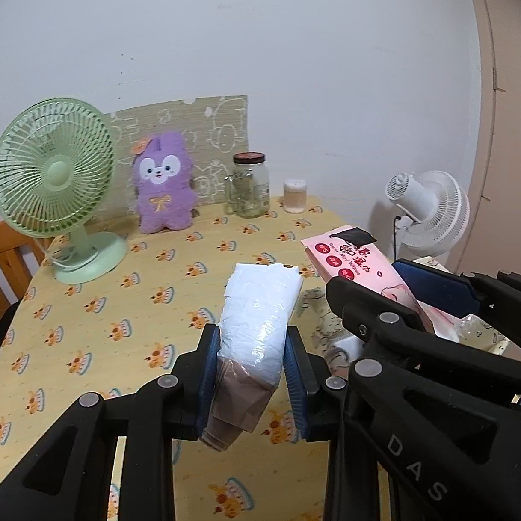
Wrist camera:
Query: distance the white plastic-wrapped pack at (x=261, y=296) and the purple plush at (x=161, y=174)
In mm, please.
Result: 480 mm
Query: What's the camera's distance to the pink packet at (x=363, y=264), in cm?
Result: 13.0 cm
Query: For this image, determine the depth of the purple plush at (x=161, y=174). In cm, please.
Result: 51.1 cm
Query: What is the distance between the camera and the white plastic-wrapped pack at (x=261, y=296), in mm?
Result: 119 mm
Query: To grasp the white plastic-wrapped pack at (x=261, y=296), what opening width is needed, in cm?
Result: 3.0 cm
